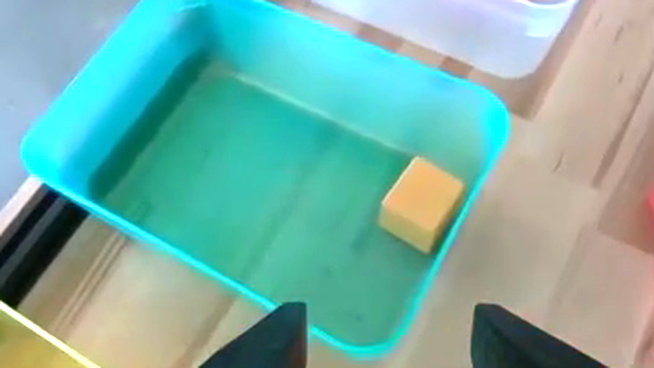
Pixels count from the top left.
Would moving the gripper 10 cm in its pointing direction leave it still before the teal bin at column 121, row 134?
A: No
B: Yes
B
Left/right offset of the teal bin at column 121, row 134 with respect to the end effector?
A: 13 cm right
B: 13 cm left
B
